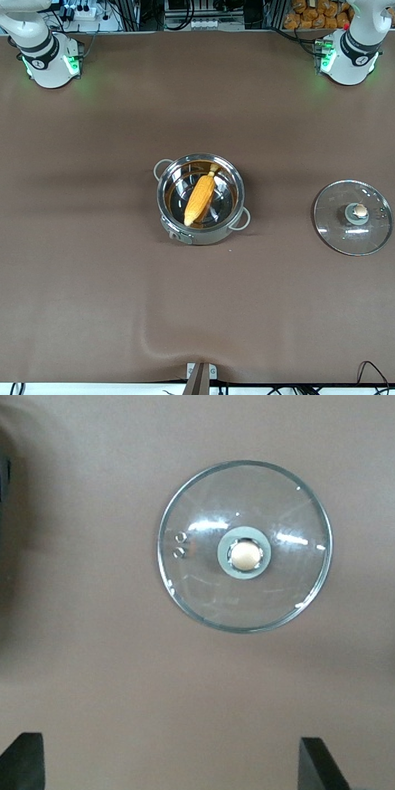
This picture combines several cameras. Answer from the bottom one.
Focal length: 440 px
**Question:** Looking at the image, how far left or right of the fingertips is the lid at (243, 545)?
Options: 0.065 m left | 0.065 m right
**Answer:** 0.065 m right

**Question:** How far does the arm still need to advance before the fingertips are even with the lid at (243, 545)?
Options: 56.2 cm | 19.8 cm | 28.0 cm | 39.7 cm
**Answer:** 39.7 cm

